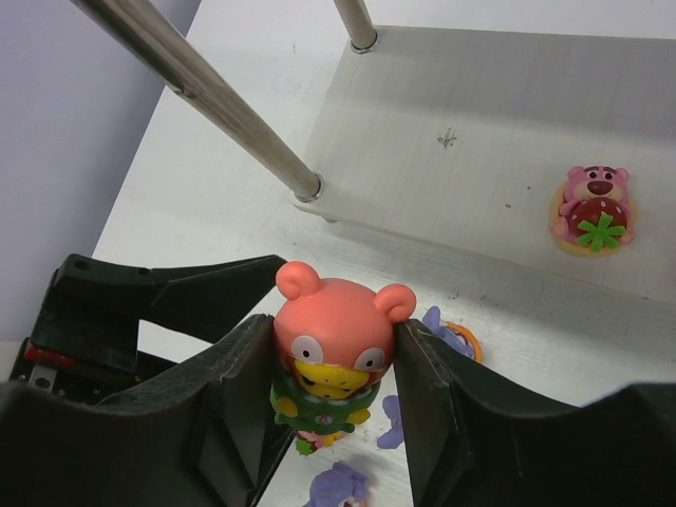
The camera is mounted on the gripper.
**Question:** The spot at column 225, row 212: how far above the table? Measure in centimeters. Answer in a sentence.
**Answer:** Relative to the table, the height of the spot at column 225, row 212 is 0 centimetres.

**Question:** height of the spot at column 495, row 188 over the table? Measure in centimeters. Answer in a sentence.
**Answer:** The spot at column 495, row 188 is 7 centimetres above the table.

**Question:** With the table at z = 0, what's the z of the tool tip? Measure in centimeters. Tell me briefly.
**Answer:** The fingertips are 26 centimetres off the table.

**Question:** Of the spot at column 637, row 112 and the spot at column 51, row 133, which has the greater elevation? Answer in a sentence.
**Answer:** Of the spot at column 637, row 112 and the spot at column 51, row 133, the spot at column 51, row 133 is higher.

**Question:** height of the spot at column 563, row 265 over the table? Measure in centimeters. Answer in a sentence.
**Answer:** The spot at column 563, row 265 is 7 centimetres above the table.

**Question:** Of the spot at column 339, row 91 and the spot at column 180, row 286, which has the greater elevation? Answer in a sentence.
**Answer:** Of the spot at column 339, row 91 and the spot at column 180, row 286, the spot at column 180, row 286 is higher.

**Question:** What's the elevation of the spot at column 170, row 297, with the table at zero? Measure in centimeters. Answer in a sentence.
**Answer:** Relative to the table, the height of the spot at column 170, row 297 is 21 centimetres.

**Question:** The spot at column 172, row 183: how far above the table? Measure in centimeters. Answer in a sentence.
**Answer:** Measured up from the table, the spot at column 172, row 183 is at 0 centimetres.

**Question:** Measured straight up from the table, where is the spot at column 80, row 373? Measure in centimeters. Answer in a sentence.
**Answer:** Relative to the table, the height of the spot at column 80, row 373 is 24 centimetres.

